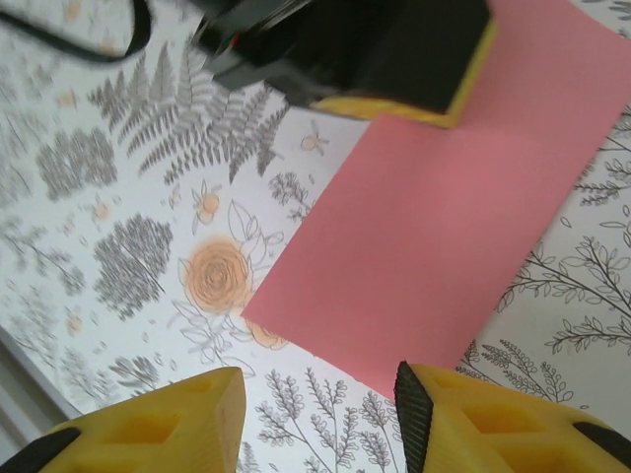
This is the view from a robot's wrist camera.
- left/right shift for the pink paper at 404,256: 1.5 in right
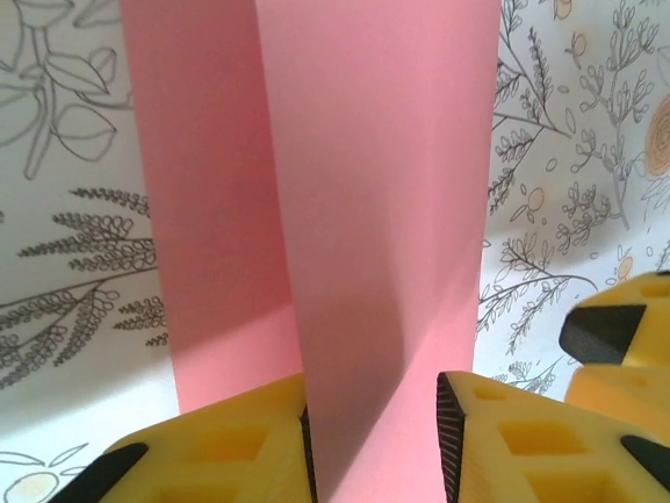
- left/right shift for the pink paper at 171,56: 1.6 in left
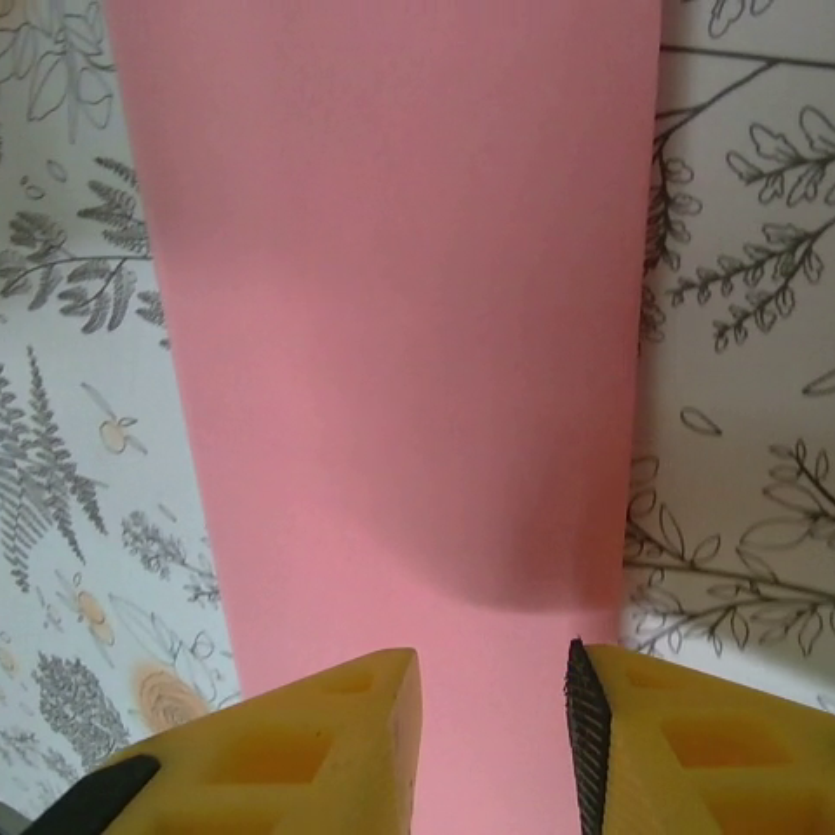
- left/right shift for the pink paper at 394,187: 0.6 in left
